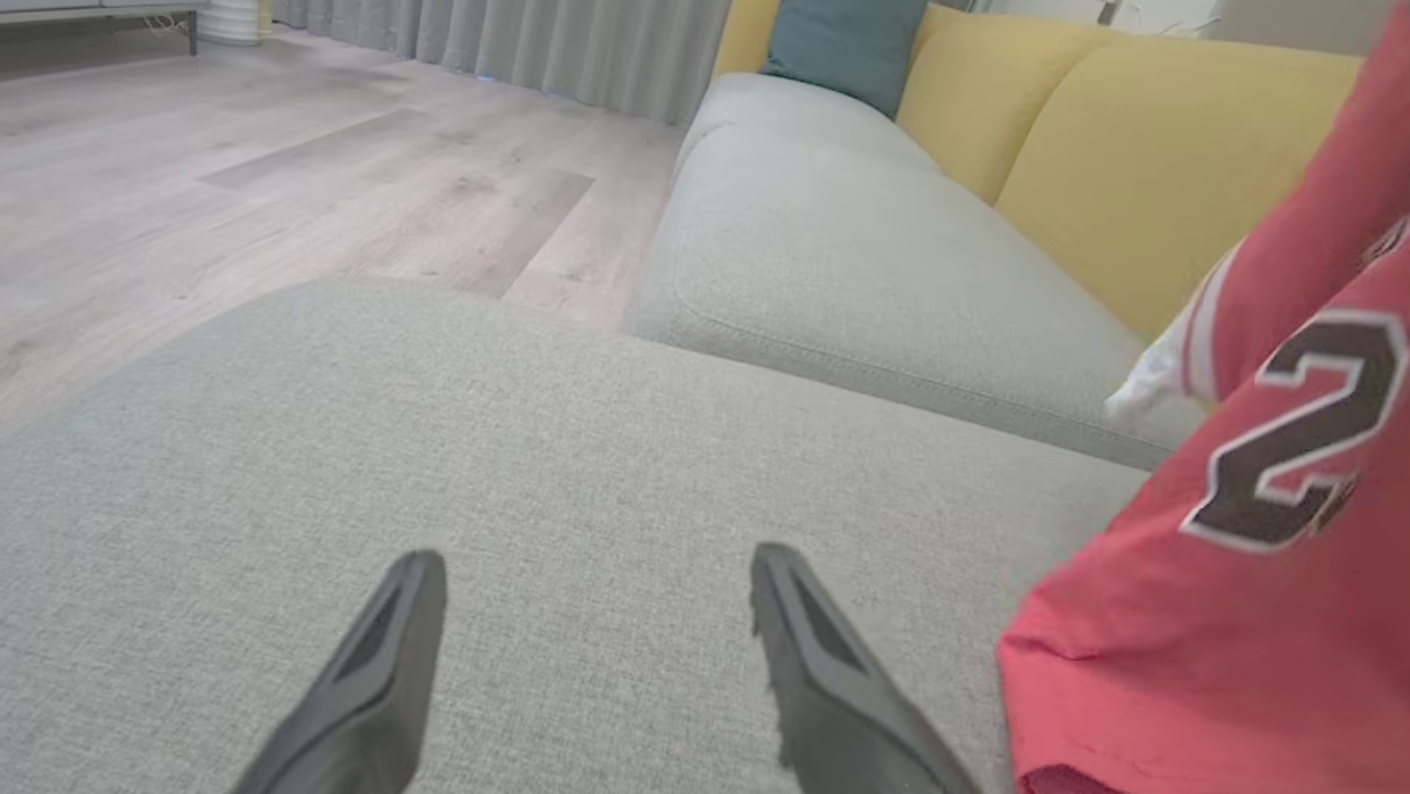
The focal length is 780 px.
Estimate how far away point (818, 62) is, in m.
2.407
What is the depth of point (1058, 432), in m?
0.643
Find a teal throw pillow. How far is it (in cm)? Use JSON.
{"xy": [851, 7], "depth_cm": 235.7}
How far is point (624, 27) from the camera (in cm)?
331.1
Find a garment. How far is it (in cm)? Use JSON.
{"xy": [1239, 655], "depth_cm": 26.9}
